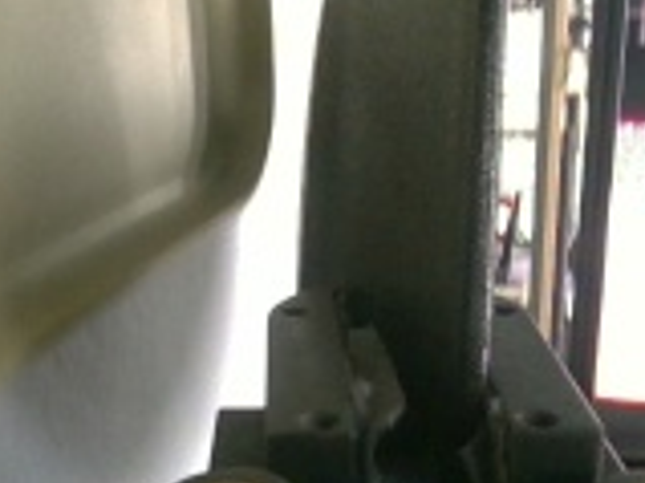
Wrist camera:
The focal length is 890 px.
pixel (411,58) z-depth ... 10 cm
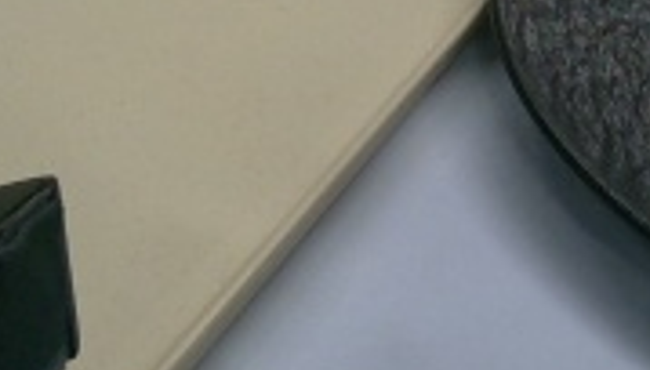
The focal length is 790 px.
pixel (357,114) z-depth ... 20 cm
